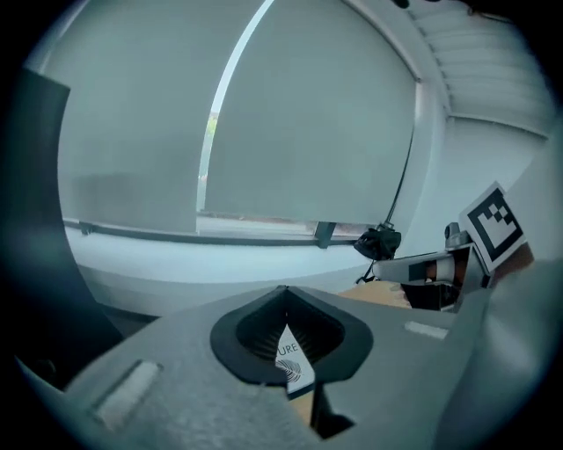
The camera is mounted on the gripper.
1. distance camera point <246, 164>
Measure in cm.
56.1 cm.
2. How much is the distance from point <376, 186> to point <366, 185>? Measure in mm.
164 mm.
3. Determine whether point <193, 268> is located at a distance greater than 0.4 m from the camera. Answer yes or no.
Yes.
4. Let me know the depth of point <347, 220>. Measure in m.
0.972 m.
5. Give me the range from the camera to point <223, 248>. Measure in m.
0.741 m.
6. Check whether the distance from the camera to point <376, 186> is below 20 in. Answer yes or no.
No.
